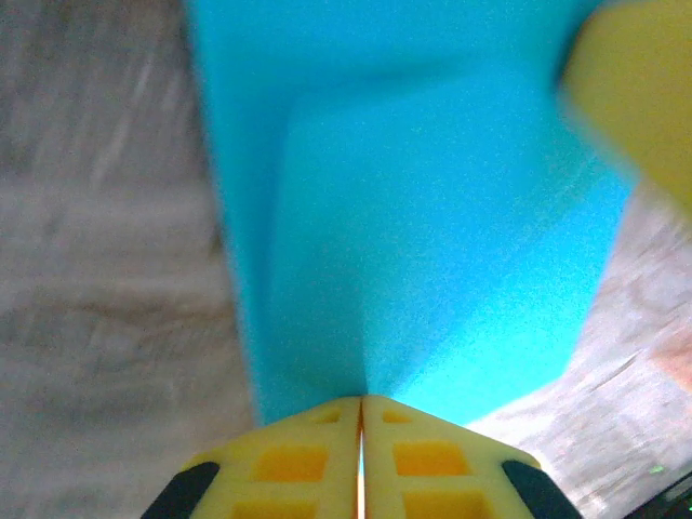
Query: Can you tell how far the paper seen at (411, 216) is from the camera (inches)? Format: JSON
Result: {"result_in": 2.9}
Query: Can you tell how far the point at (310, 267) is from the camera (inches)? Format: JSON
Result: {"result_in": 2.7}
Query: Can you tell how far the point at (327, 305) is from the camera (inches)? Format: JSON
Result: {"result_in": 2.9}
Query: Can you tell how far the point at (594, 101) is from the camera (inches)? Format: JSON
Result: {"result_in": 2.6}
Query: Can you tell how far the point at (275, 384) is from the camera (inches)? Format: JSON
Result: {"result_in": 3.0}
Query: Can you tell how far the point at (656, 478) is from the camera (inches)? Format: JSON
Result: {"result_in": 12.2}
